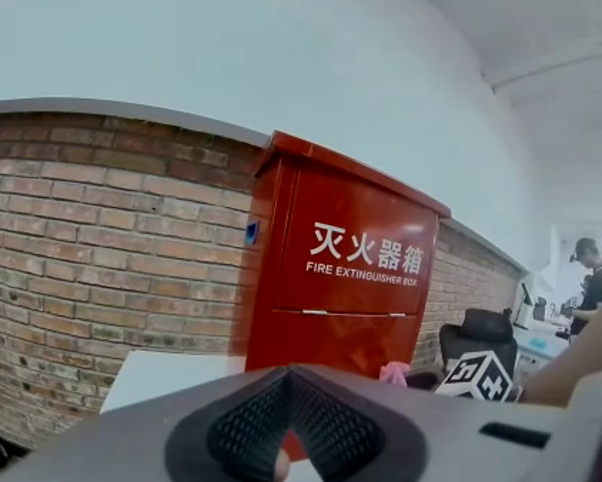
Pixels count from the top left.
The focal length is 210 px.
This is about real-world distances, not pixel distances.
Pixel (263, 99) and pixel (203, 226) are 40.2 centimetres apart.
The camera is separated from pixel (450, 130) by 91.6 centimetres.
Pixel (438, 245) and pixel (367, 388) are 128.2 centimetres apart.
The range from the camera to pixel (367, 388) is 7.6 centimetres.
Comparing pixel (438, 245) with pixel (203, 226), the nearer to the camera is pixel (203, 226).
